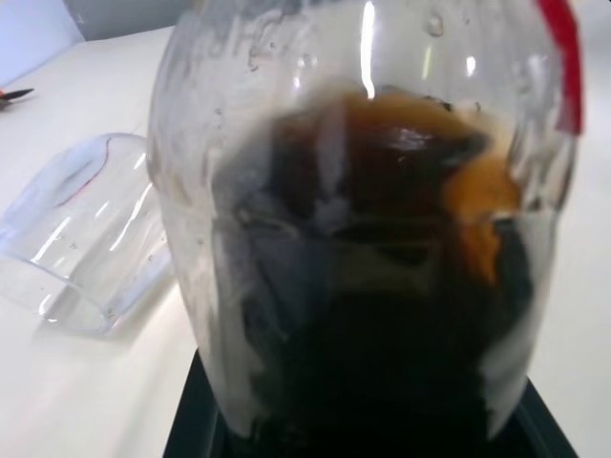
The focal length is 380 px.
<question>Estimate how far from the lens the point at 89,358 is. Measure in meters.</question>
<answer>0.172 m.</answer>
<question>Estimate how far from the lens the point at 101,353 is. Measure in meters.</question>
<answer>0.172 m.</answer>
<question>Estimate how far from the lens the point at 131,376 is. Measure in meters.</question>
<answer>0.160 m.</answer>
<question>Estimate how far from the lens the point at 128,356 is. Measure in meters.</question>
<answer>0.168 m.</answer>
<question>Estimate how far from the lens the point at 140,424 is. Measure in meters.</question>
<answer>0.143 m.</answer>
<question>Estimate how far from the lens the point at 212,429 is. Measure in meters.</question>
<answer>0.059 m.</answer>
